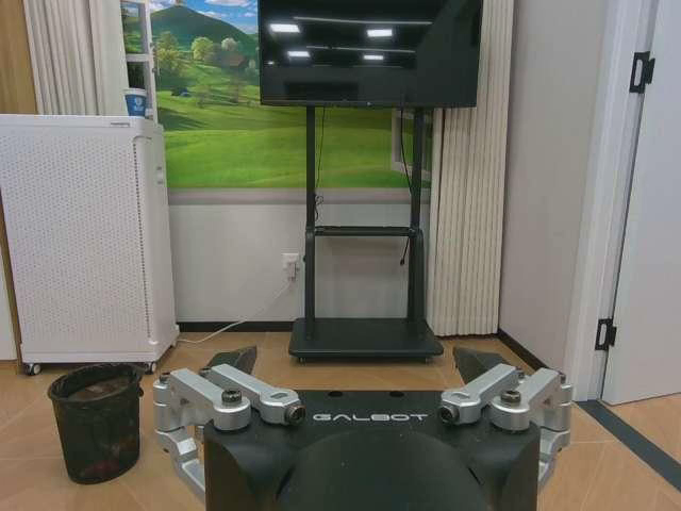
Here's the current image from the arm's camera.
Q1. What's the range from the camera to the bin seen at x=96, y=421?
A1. 1.086 metres

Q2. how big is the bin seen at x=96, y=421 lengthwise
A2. 0.322 metres

